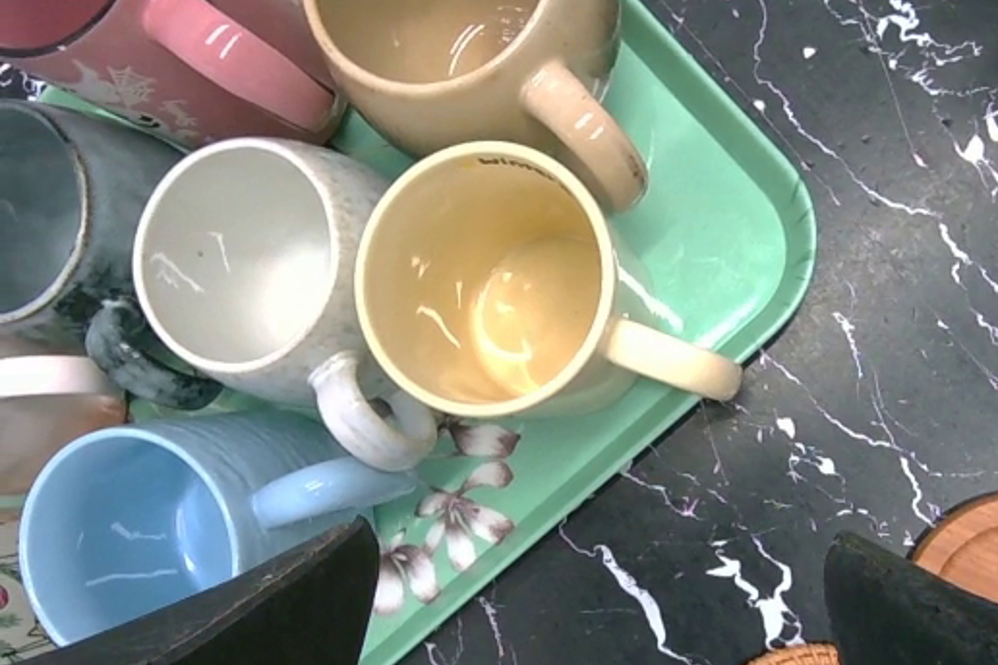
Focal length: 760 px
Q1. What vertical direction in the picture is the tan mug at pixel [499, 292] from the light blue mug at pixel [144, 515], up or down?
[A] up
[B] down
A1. A

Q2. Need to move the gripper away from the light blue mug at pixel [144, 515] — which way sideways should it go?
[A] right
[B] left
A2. A

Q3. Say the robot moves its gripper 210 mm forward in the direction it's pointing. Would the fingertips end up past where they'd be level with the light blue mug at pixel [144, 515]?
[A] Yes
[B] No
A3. A

